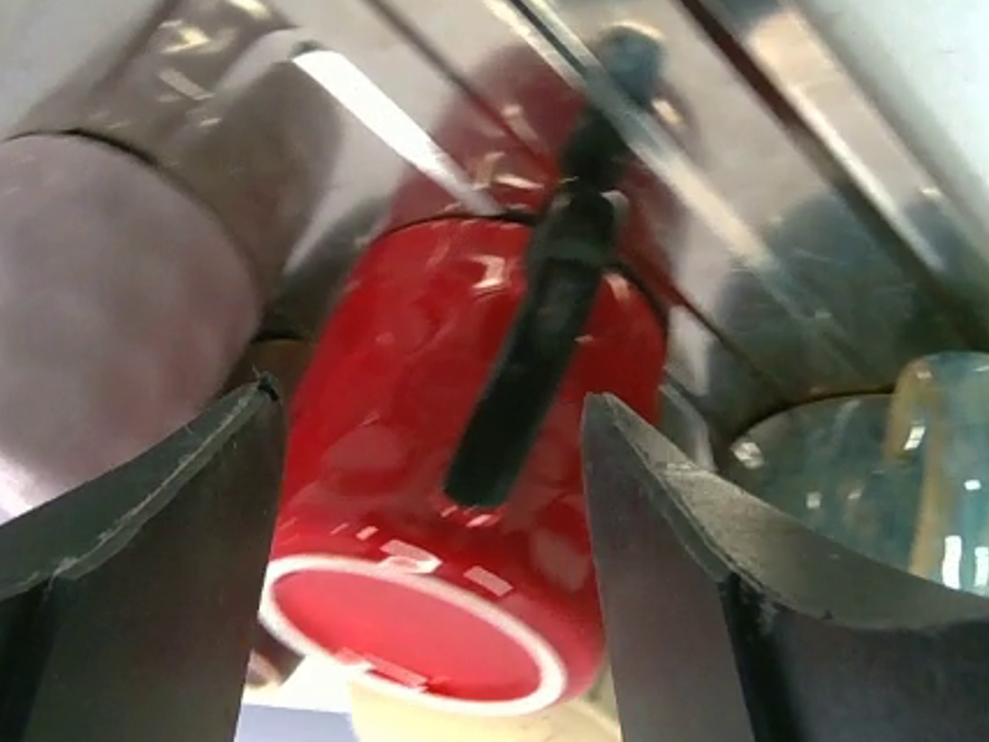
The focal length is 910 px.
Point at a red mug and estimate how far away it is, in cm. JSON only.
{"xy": [429, 571], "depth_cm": 15.9}
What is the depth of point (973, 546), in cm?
16.0
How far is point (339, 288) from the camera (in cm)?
25.1
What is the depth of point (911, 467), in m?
0.17
